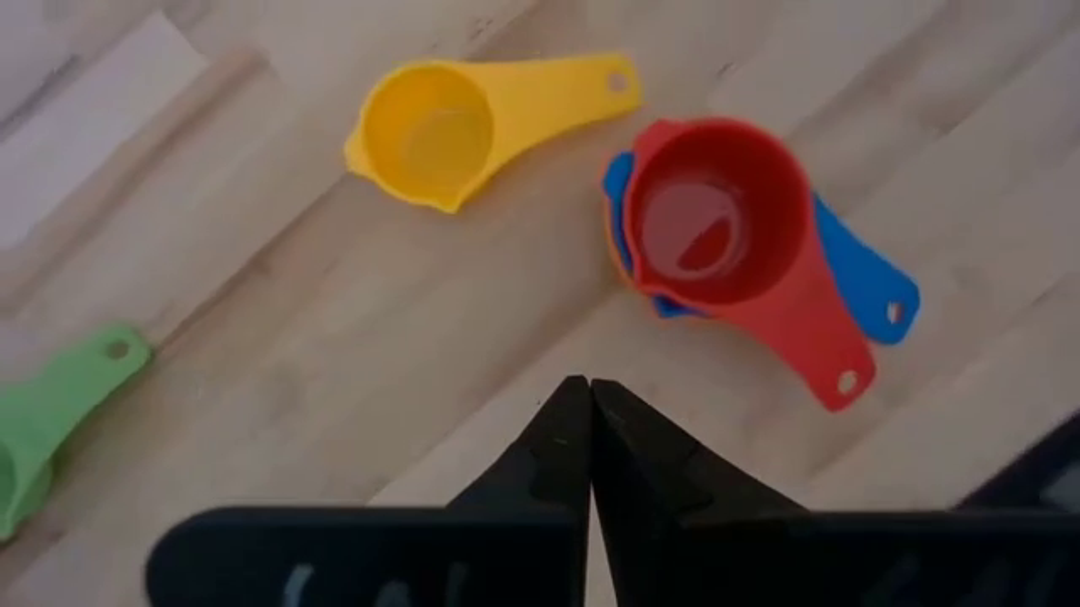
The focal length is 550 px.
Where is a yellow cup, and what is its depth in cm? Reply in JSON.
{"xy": [456, 115], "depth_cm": 27.5}
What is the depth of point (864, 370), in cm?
23.3
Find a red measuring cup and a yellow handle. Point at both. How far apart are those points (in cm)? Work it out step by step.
Red measuring cup: pixel (718, 220), depth ≈ 25.8 cm
Yellow handle: pixel (552, 95), depth ≈ 24.9 cm
Gap in the image plane ≈ 9.6 cm
Depth gap = 25.8 - 24.9 = 0.9 cm
Straight-line distance = sqrt(gap in the image plane^2 + depth gap^2) = sqrt(9.6^2 + 0.9^2) = 9.6 cm
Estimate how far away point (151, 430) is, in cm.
29.4
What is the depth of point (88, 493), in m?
0.296
